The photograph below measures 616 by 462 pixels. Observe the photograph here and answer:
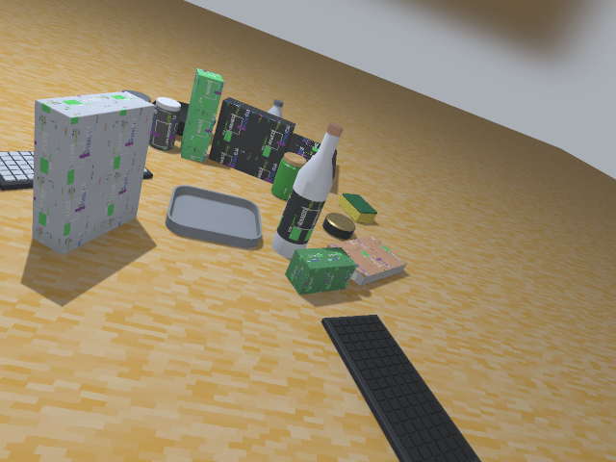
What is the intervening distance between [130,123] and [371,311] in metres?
0.571

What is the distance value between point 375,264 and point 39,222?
66.8cm

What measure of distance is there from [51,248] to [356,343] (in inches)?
21.16

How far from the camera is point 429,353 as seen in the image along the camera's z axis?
30.43 inches

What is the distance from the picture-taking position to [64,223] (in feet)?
2.041

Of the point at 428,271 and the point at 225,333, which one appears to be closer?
the point at 225,333

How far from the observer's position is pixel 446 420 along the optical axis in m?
0.622

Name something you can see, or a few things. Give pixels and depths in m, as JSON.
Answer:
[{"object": "book", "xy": [371, 259], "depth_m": 0.946}, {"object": "box", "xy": [201, 115], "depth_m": 1.060}, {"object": "can", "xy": [339, 226], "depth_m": 1.019}, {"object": "tray", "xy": [214, 217], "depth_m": 0.907}]

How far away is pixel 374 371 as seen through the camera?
25.85 inches

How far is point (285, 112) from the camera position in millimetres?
1947

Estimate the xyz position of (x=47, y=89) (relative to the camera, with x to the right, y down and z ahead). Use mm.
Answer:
(-773, -419, 1176)

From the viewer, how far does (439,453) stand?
0.565 metres

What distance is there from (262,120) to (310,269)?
53.0 cm

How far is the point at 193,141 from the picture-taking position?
109.5 cm

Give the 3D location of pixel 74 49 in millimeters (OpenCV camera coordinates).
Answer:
(-940, -731, 1596)

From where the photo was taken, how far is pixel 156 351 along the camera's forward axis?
0.561 metres

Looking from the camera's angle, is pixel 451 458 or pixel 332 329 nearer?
pixel 451 458
